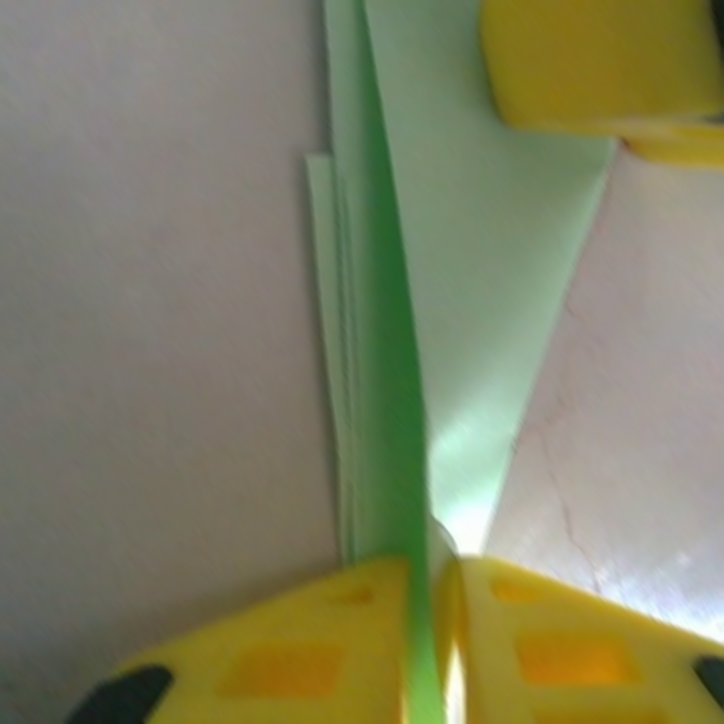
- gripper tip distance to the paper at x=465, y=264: 45 mm
